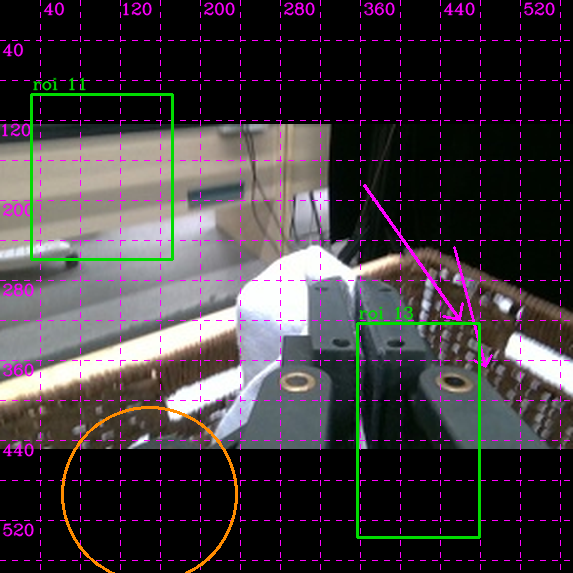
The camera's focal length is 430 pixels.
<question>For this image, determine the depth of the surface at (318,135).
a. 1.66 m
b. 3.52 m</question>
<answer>a.</answer>
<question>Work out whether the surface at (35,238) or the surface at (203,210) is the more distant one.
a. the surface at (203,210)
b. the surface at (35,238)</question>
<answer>a.</answer>
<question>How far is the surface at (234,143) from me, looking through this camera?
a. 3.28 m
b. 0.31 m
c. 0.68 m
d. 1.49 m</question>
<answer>d.</answer>
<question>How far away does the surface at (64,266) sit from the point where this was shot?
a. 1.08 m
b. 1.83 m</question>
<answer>b.</answer>
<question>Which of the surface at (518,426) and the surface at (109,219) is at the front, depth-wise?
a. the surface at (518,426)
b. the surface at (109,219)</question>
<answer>a.</answer>
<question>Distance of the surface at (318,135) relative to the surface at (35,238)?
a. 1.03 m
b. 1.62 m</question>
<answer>a.</answer>
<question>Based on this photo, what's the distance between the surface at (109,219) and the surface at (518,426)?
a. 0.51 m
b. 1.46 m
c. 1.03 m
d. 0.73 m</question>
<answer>b.</answer>
